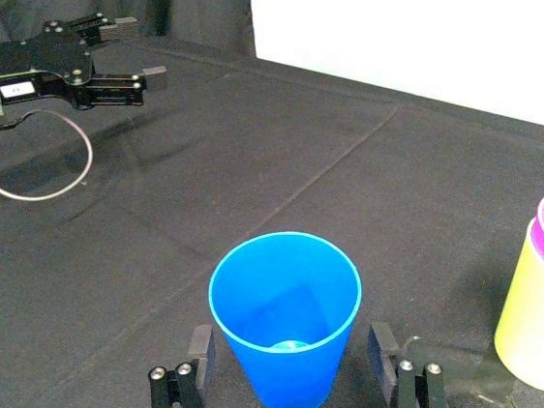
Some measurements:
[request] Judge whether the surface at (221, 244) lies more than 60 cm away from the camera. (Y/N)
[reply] N
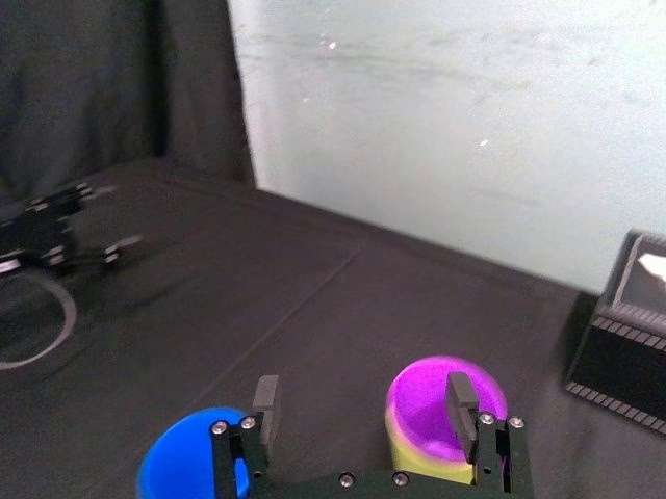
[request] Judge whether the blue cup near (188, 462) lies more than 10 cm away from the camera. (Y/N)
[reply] Y
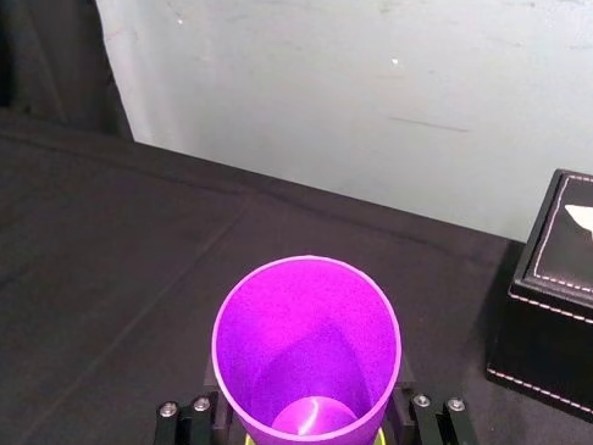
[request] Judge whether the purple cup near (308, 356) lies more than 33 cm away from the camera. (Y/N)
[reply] N
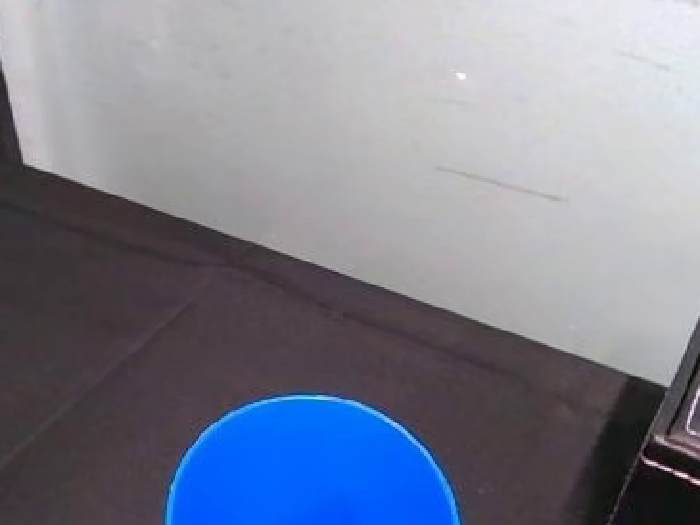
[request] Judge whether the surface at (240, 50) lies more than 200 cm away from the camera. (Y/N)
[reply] N
